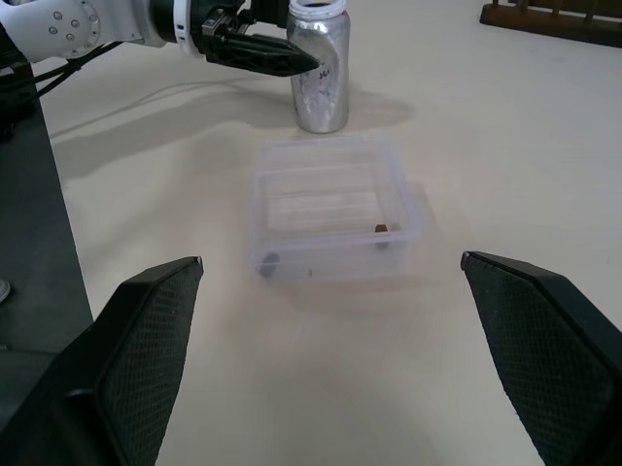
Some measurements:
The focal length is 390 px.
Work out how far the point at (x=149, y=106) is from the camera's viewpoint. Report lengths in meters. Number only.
0.415
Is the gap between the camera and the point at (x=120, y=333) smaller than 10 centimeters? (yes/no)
yes
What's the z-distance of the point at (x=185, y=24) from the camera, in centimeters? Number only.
29.4
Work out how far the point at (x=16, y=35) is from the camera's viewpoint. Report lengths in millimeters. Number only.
285
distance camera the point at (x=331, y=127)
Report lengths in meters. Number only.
0.371
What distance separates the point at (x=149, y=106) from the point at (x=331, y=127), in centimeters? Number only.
20.2
